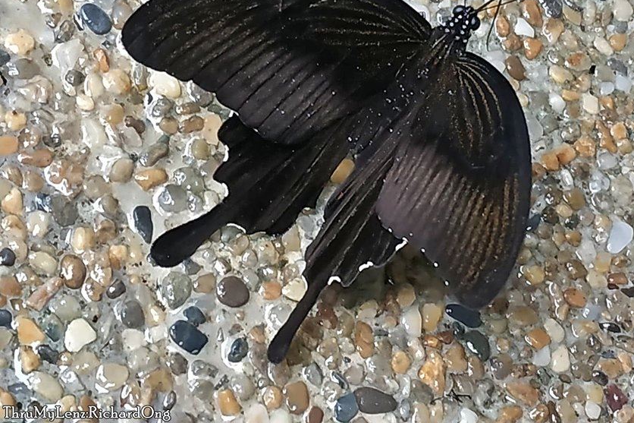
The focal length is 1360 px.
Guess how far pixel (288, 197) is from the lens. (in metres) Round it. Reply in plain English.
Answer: Somewhere near 0.31 m.
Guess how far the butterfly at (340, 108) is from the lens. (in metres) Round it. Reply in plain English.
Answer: Somewhere near 0.30 m.
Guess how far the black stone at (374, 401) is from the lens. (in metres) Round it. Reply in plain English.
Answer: Somewhere near 0.33 m.
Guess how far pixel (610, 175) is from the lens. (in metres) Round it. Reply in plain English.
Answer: Somewhere near 0.37 m.
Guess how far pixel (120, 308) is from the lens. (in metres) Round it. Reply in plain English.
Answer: Somewhere near 0.32 m.
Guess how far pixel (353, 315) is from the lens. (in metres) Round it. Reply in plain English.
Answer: Somewhere near 0.33 m.
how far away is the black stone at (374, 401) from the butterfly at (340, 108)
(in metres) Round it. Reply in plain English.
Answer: Straight line: 0.07 m.
